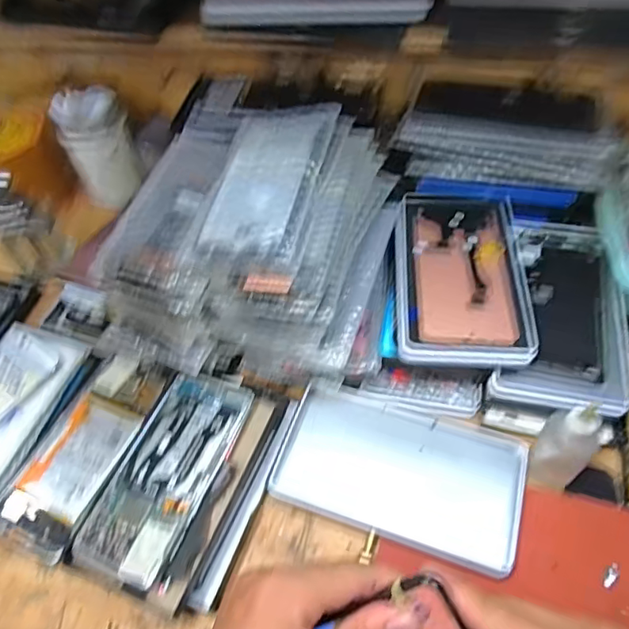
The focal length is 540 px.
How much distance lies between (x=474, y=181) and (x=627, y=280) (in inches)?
6.04

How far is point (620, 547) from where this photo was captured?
0.391m

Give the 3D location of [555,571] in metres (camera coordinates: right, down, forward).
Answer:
(0.167, 0.179, 0.385)

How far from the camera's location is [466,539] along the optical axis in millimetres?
401

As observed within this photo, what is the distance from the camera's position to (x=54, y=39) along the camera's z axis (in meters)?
0.535

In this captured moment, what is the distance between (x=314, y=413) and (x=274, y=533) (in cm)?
10.2

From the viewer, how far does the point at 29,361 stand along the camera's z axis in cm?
47.8

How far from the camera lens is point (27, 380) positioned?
0.469 metres

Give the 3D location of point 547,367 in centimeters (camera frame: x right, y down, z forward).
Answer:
(18.9, 4.3, 45.0)

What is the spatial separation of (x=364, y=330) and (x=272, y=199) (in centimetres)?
14.1

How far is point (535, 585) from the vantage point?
0.380 meters

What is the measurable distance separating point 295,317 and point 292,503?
150 millimetres

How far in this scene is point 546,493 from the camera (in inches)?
16.55

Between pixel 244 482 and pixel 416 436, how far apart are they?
0.479 feet

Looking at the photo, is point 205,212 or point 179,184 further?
point 179,184

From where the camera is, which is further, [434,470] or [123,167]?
[123,167]

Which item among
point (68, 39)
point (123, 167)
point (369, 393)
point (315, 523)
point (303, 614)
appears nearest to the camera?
point (303, 614)

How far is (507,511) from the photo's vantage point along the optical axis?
0.404m

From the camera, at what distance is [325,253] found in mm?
398

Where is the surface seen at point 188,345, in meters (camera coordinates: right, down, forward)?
(-0.106, 0.026, 0.451)

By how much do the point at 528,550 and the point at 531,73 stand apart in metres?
0.392

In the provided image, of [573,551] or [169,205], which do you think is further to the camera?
[169,205]

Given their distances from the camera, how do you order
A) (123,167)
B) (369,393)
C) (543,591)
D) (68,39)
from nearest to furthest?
(543,591)
(369,393)
(68,39)
(123,167)
